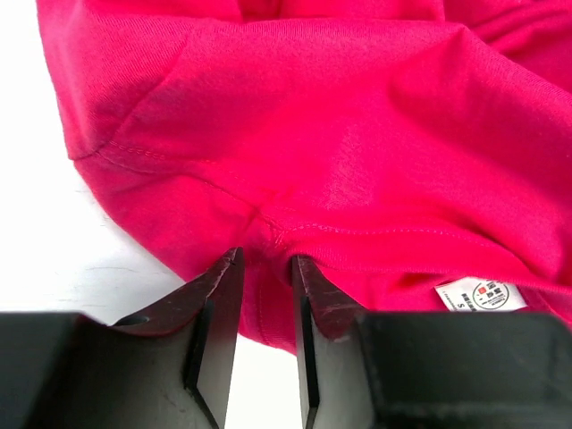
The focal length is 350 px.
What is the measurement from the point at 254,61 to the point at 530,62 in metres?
0.100

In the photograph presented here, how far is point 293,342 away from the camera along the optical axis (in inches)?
6.44

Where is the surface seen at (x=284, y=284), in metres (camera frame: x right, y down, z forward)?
(0.002, 0.029, 0.155)

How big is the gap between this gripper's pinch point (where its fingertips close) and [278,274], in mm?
10

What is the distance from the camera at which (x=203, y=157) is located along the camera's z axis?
137 mm

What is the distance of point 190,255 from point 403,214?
0.092m

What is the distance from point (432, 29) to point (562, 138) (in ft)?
0.183

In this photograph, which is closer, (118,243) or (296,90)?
(296,90)

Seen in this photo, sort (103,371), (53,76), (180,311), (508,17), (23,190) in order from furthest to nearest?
(23,190), (508,17), (53,76), (180,311), (103,371)

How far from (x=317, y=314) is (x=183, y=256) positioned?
3.46 inches

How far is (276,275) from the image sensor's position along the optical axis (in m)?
0.154

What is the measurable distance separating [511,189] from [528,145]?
0.82 inches

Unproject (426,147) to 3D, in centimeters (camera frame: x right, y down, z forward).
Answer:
(5.9, -2.8, 13.9)

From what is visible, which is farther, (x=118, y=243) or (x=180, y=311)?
(x=118, y=243)

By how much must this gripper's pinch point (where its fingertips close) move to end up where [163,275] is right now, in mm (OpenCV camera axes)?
(-49, 10, 14)

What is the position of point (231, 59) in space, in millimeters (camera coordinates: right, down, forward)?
(-13, -45, 99)

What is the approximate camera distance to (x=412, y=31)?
0.378 feet

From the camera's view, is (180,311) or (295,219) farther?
(295,219)

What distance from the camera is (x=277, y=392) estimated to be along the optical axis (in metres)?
0.187

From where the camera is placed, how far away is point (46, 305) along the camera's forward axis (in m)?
0.160

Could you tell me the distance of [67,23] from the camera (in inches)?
3.58

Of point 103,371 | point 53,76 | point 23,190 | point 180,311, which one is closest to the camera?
point 103,371

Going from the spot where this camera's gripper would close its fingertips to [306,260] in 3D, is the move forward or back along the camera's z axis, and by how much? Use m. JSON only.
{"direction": "back", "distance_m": 0.022}

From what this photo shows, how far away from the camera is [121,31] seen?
8.9cm

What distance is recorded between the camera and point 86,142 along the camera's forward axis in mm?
109

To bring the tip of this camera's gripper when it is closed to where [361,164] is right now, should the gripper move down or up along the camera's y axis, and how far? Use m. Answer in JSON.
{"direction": "up", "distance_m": 0.039}

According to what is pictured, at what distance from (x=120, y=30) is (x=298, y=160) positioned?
7.7cm
